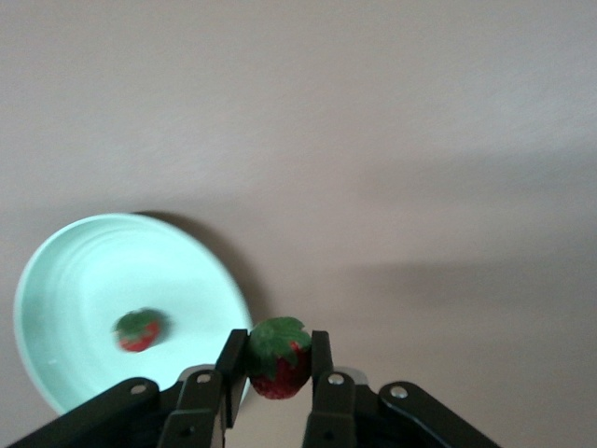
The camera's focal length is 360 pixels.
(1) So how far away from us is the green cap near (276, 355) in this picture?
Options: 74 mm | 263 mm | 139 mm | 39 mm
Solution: 139 mm
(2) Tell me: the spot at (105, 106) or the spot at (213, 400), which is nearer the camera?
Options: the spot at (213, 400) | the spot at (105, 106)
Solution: the spot at (213, 400)
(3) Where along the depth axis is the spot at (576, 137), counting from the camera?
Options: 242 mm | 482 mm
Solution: 242 mm
